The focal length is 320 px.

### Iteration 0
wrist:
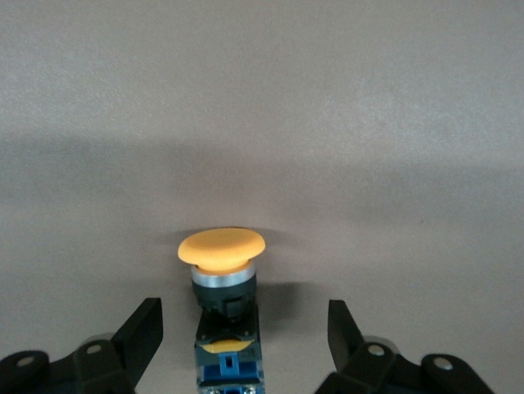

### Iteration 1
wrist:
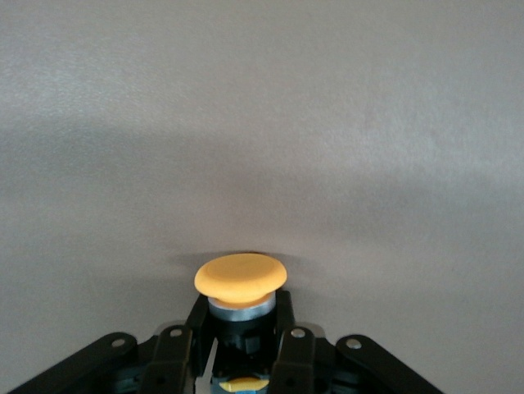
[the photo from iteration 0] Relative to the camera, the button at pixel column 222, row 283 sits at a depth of 5 in.
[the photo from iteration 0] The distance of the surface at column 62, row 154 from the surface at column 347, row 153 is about 5 in.
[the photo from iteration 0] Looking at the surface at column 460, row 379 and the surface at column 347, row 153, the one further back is the surface at column 347, row 153.
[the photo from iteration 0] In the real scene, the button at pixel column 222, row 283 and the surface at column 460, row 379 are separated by 3 in, point to point.
